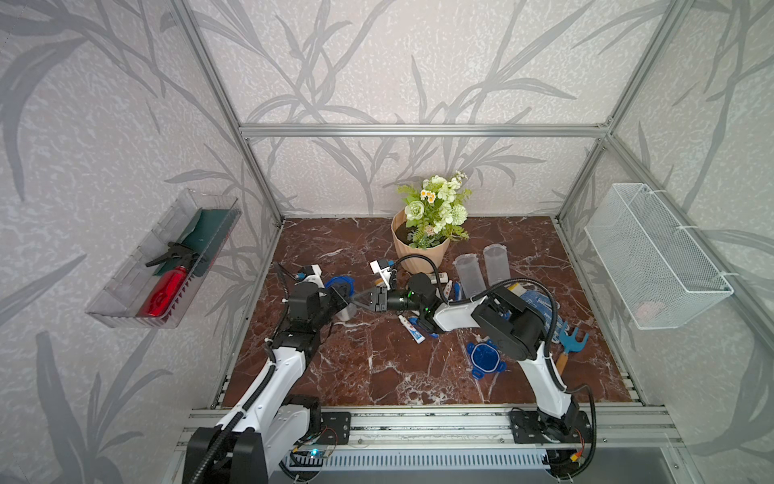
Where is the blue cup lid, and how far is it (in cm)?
(485, 357), 86.5 cm
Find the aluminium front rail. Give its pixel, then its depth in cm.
(363, 429), 76.1 cm
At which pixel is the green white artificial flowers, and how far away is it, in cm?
(434, 214), 85.9 cm
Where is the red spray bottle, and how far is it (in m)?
(162, 299), 0.590 m
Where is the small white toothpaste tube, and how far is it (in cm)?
(420, 339), 90.0 cm
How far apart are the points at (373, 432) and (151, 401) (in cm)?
50.9
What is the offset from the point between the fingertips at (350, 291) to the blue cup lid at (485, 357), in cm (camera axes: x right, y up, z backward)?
39.1, -19.5, -1.4
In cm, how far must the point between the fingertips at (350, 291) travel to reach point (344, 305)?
11.0
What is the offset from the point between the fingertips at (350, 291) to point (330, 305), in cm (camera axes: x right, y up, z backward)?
-2.6, -1.6, 11.7
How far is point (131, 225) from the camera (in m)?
0.616
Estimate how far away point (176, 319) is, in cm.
59.2
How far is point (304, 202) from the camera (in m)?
1.220
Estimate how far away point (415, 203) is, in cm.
87.5
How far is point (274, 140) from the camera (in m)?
1.007
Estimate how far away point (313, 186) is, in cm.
116.2
